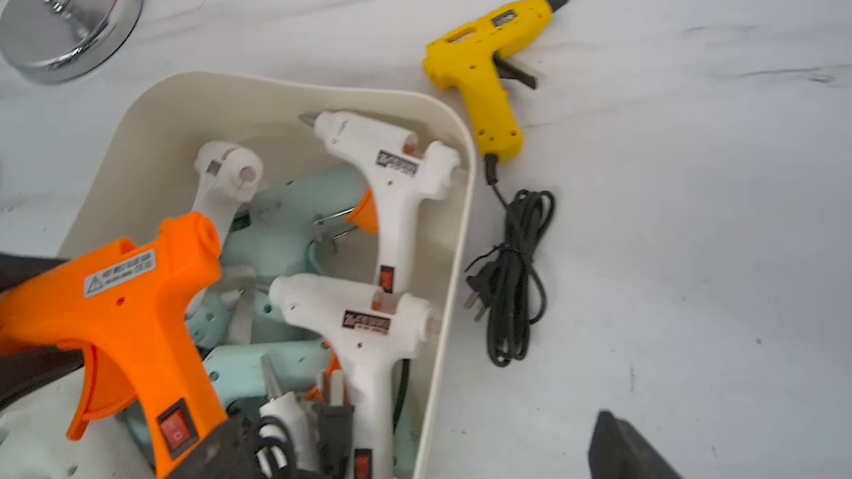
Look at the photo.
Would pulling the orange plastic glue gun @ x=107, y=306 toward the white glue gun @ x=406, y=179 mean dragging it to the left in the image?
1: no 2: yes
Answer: 1: no
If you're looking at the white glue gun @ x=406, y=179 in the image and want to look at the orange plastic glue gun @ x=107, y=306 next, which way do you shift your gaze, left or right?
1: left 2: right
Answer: 1: left
